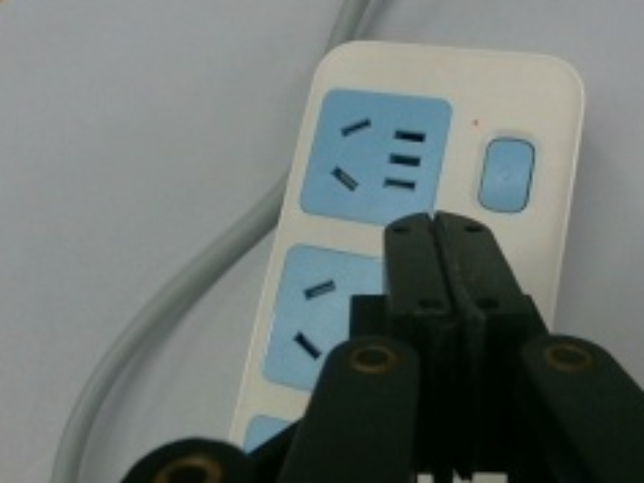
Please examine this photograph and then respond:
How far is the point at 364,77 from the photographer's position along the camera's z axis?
0.15 meters

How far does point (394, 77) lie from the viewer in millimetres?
151

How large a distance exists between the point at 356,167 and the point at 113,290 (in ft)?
0.33

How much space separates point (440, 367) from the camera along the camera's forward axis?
0.259ft

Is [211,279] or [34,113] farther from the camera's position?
[34,113]

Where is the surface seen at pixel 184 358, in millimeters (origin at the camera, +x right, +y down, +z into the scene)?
(-42, 36, 189)

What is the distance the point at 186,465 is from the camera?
2.40 inches

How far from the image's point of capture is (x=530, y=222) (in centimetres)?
13.3

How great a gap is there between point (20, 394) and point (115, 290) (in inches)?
1.82

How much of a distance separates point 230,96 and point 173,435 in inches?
4.29

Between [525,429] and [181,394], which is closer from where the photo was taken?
[525,429]

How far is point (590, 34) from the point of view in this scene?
165 millimetres

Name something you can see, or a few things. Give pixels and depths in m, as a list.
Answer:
- power strip (435, 140): 0.144 m
- pale blue rounded switch (508, 176): 0.136 m
- pale blue socket panel (372, 154): 0.149 m

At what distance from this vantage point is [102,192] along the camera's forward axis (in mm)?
212

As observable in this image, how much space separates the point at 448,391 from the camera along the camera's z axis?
79 mm

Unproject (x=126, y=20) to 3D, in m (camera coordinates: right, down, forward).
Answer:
(-0.071, -0.082, 0.224)

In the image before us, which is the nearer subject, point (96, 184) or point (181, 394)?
point (181, 394)

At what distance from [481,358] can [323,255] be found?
0.07 meters
